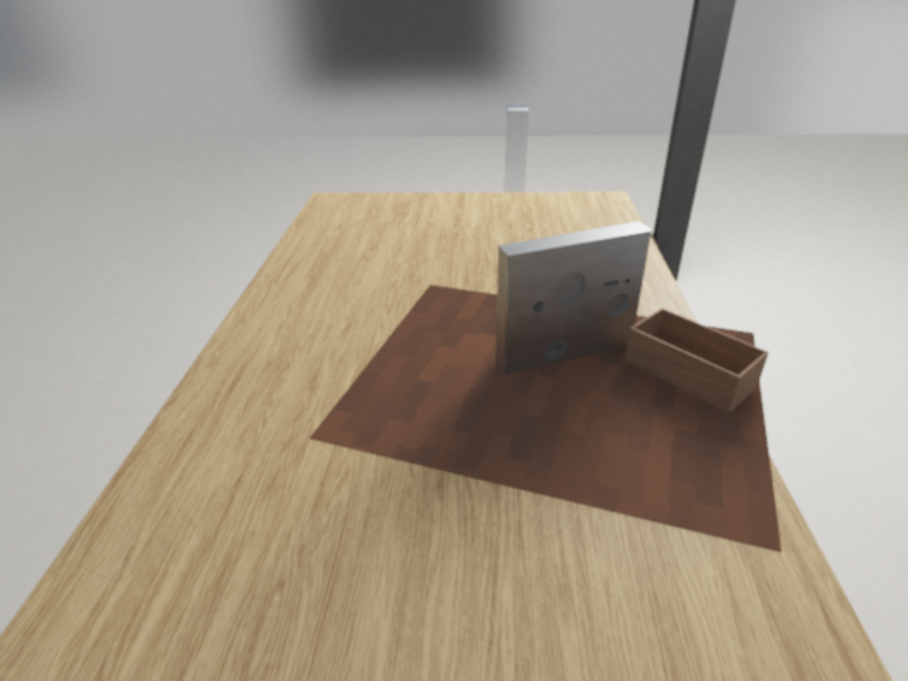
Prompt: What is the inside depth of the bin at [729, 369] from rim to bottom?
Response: roughly 4.4 centimetres

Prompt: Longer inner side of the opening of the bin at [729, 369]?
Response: roughly 12.4 centimetres

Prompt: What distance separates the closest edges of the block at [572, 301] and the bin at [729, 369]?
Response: roughly 1.3 centimetres

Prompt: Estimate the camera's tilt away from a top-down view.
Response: roughly 57 deg

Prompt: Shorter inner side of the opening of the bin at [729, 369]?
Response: roughly 6.0 centimetres

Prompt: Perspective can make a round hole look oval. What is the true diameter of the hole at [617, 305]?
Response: roughly 3.1 centimetres

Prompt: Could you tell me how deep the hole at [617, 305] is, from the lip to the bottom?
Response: roughly 0.8 centimetres

